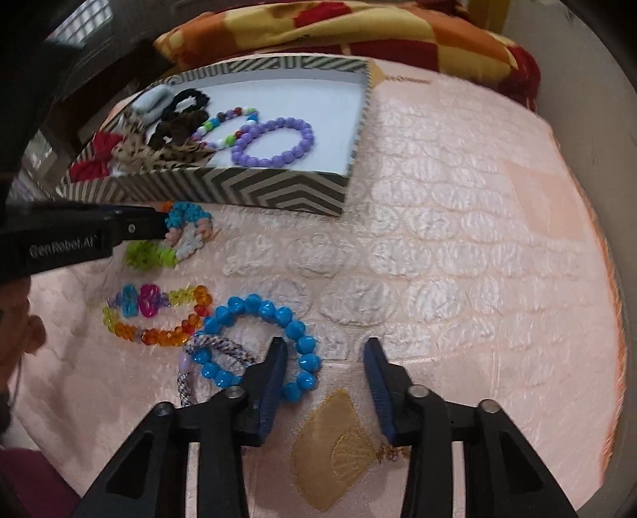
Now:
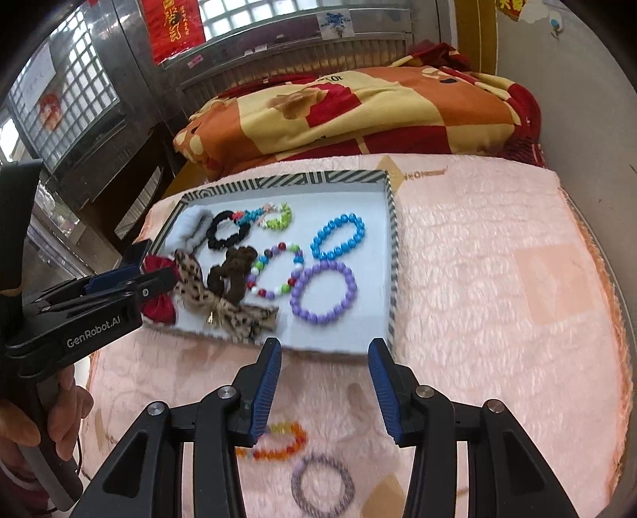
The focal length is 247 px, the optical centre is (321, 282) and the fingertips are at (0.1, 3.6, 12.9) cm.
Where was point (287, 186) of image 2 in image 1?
[258, 70]
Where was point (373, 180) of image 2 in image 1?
[350, 69]
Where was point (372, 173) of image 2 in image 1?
[351, 61]
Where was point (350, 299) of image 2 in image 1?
[304, 147]
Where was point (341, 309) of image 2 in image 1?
[291, 155]
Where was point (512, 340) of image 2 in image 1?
[507, 234]
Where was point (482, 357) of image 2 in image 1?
[472, 241]
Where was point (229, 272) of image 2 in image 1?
[173, 125]
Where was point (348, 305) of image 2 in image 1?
[301, 154]
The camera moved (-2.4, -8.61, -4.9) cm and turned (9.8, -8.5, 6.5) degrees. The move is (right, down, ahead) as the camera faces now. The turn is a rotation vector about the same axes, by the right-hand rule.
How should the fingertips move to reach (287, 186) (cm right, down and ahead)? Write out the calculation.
Same point in image 1: (258, 70)
Lens distortion: too large to triangulate
Estimated depth ≈ 32.0 cm
Right of the camera ≈ -4.7 cm
Down from the camera ≈ -13.3 cm
From the fingertips = (right, down, depth) - fingertips = (-4.7, -13.3, 32.0) - (0.1, 3.6, 12.9) = (-4.8, -16.9, 19.1) cm
Between the fingers? no
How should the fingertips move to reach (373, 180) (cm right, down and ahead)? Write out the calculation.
Same point in image 1: (350, 69)
Lens distortion: too large to triangulate
Estimated depth ≈ 29.2 cm
Right of the camera ≈ 6.7 cm
Down from the camera ≈ -13.0 cm
From the fingertips = (right, down, depth) - fingertips = (6.7, -13.0, 29.2) - (0.1, 3.6, 12.9) = (6.6, -16.6, 16.3) cm
Between the fingers? no
